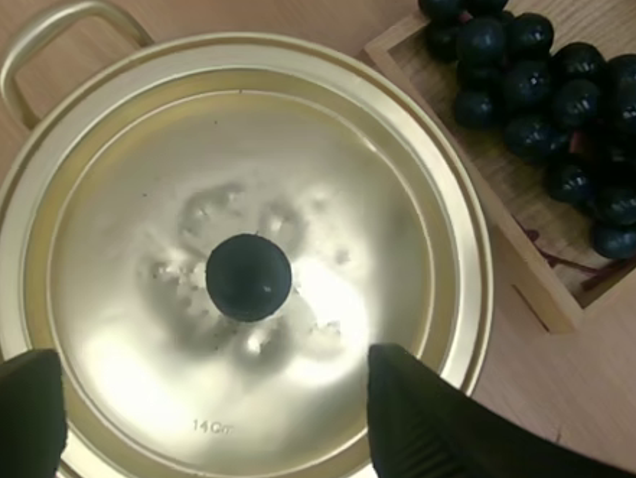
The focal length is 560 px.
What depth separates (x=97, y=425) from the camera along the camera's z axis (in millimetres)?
180

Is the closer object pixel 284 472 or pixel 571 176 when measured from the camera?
pixel 284 472

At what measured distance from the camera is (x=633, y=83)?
0.748ft

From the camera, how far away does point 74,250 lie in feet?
0.609

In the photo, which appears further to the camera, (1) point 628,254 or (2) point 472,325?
(1) point 628,254

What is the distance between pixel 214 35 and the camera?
0.192 m

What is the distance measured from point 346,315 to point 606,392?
164 mm

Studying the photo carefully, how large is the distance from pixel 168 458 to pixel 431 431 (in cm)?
12.7

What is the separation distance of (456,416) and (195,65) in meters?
0.151

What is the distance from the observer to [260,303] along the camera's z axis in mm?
162

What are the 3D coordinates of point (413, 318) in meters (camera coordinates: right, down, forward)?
(0.033, 0.028, 0.199)

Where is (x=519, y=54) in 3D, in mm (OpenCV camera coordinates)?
(86, -79, 245)

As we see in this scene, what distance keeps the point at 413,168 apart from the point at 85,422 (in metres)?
0.141

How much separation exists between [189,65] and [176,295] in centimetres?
7.9

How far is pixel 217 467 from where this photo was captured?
0.604ft

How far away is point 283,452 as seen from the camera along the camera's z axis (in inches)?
7.35

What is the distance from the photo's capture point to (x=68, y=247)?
18.6 centimetres

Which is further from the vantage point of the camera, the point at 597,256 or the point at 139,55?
the point at 597,256

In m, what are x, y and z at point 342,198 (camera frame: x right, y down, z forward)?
(0.008, -0.014, 0.197)

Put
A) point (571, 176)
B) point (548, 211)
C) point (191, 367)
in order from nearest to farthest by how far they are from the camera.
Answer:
point (191, 367) → point (571, 176) → point (548, 211)

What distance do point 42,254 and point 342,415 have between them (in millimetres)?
114

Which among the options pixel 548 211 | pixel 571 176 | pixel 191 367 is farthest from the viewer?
pixel 548 211

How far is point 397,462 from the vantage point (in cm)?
10.0
